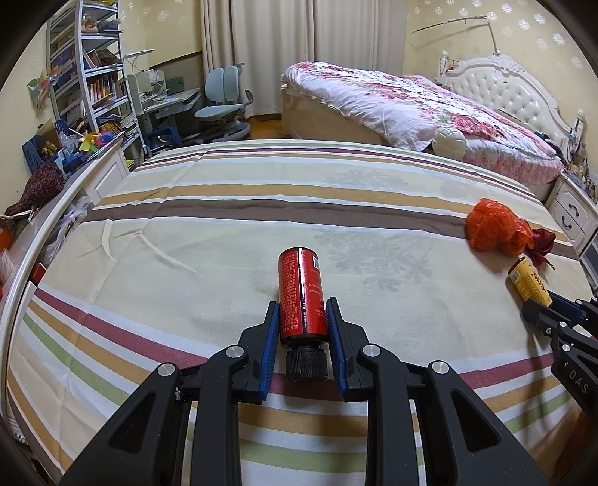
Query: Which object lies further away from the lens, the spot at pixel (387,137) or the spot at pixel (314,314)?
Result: the spot at pixel (387,137)
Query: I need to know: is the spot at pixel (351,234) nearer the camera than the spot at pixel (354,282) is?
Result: no
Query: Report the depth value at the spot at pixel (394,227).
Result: 184 millimeters
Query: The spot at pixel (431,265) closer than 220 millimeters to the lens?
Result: yes
